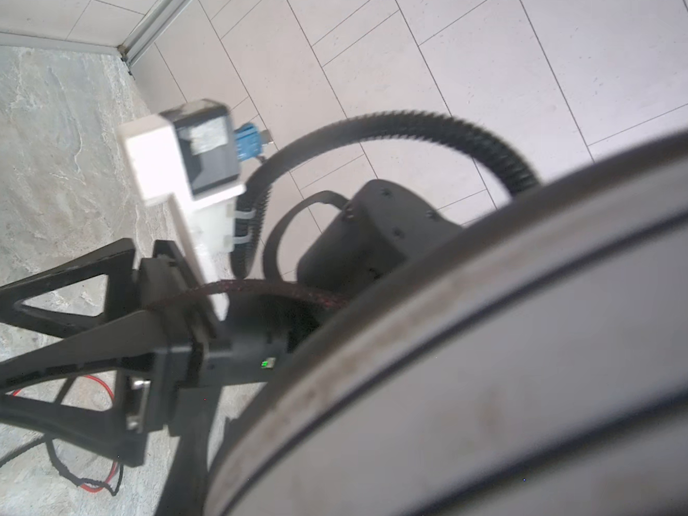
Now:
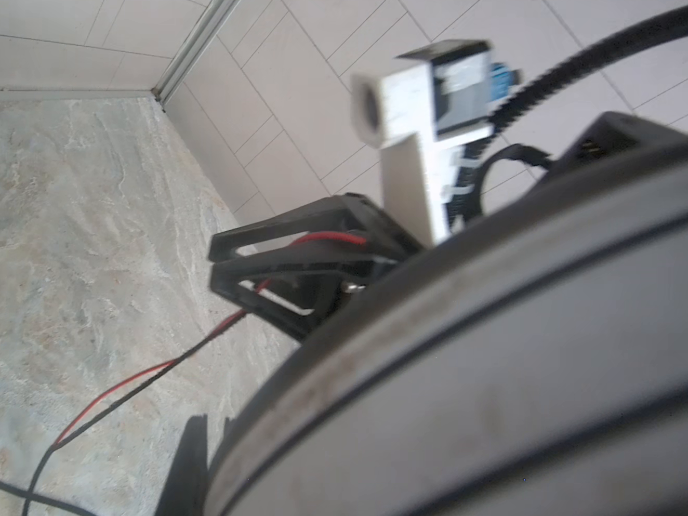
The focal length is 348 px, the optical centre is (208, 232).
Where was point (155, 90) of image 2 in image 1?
[122, 48]
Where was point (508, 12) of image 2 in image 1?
[496, 28]
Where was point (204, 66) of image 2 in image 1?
[180, 30]
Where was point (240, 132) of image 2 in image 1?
hidden
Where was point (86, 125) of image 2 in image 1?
[38, 81]
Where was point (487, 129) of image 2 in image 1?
moved
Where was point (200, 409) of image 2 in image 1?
hidden
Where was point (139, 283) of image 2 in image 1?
hidden
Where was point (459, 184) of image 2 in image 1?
moved
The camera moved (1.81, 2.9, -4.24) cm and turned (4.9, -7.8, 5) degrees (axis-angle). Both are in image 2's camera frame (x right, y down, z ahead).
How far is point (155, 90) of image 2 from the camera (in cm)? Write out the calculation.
Match in image 1: (122, 48)
Lens distortion: small, but non-square pixels can throw off triangulation
Depth by eye ≈ 82.2 cm
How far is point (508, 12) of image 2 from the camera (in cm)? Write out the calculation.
Match in image 1: (496, 28)
Lens distortion: small, but non-square pixels can throw off triangulation
Depth by eye ≈ 49.5 cm
